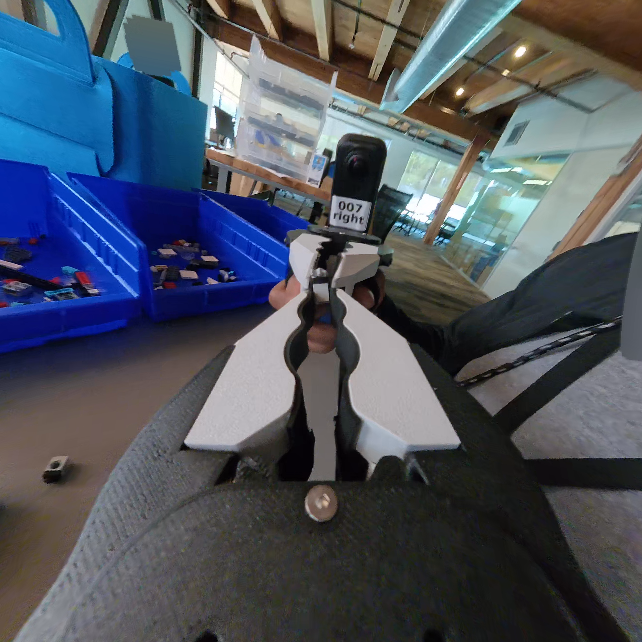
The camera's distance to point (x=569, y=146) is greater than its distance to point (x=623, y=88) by 0.56 meters.
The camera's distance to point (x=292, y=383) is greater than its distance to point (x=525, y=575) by 0.04 meters.
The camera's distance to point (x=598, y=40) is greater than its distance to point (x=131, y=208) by 2.09 meters.
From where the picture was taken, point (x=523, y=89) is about 4.36 meters away.
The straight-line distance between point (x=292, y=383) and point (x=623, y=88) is 6.06 meters.
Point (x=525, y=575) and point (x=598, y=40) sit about 4.54 meters from each other.
